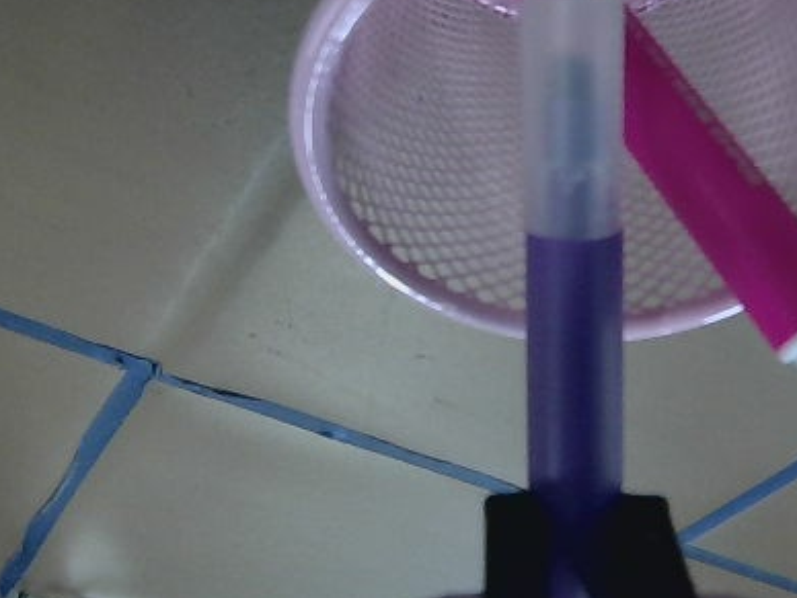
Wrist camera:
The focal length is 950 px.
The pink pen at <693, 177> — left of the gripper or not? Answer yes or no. No
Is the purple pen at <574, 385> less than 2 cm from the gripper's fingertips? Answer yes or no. No
